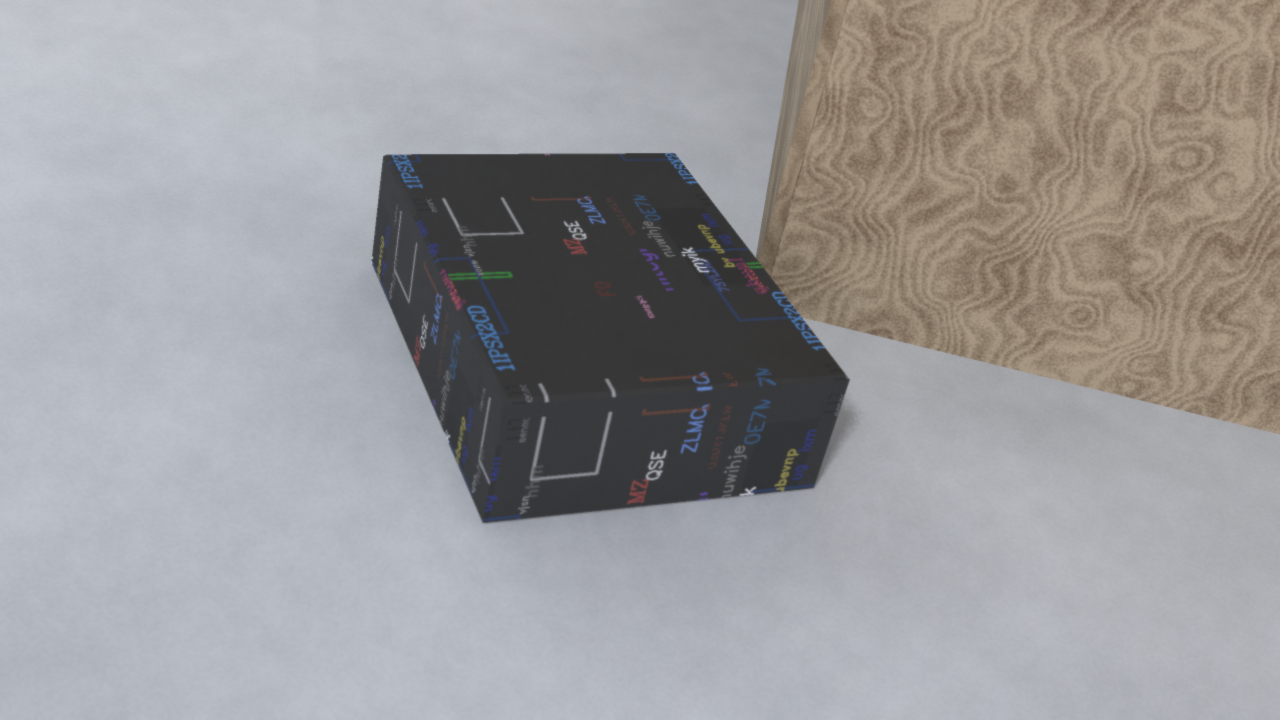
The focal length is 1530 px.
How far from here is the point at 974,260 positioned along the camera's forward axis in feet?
1.168

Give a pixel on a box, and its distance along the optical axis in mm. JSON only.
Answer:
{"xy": [597, 333], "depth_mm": 294}

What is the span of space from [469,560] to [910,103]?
0.469ft

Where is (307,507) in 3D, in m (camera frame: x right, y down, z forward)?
(-0.061, 0.027, 0.281)

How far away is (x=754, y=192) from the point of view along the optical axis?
42.1 cm

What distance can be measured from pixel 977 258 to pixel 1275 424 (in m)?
0.085

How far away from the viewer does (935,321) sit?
0.366 m

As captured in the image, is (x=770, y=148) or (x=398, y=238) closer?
(x=398, y=238)

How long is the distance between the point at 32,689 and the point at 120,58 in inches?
8.91

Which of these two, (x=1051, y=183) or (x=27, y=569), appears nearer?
(x=27, y=569)

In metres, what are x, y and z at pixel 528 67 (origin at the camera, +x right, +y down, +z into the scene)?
(-0.034, -0.088, 0.460)

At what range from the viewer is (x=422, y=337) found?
316 millimetres

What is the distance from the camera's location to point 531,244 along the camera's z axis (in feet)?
1.038

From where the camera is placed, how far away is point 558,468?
0.934 ft

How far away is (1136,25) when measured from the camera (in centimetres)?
32.1

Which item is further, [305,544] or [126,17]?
[126,17]

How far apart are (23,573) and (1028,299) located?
0.742 ft

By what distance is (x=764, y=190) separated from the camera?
1.387ft
